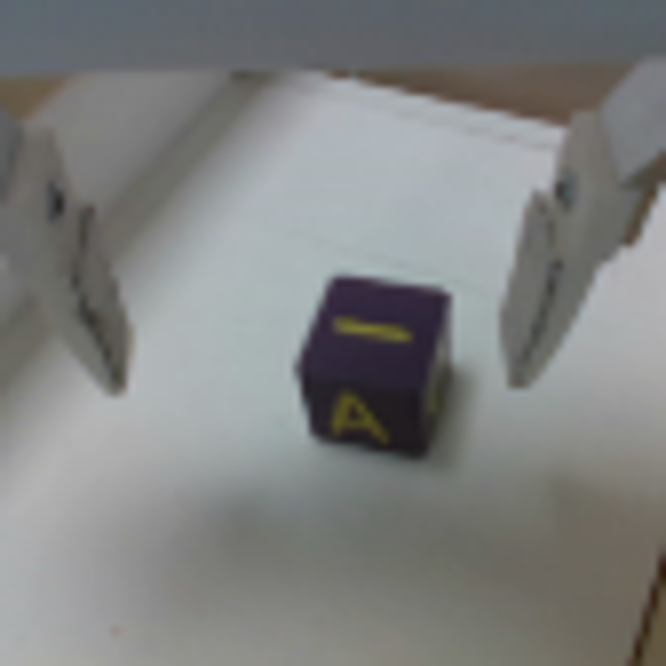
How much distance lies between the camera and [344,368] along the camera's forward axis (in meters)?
0.22

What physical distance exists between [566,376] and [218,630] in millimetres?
123

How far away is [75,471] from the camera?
0.25 meters

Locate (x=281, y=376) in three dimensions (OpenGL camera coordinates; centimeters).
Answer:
(-1.9, -1.3, -26.1)

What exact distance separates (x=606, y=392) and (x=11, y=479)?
177mm

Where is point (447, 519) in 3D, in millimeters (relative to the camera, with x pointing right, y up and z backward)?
(29, -50, -227)

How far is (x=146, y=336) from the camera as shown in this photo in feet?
0.91

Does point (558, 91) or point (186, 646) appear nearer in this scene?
point (186, 646)

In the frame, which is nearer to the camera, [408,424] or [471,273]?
[408,424]

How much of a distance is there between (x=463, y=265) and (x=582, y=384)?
59mm

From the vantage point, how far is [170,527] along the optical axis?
23.4 cm

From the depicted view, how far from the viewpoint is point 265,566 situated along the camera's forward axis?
224mm

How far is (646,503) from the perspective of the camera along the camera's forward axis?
0.734 ft

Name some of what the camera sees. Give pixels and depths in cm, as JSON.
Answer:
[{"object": "purple block", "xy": [368, 360], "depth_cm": 21.8}]

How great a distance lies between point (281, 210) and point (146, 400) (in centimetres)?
8.9

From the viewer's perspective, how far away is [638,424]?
23.8 centimetres

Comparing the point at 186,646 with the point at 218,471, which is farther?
the point at 218,471

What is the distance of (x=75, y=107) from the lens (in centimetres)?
28.3
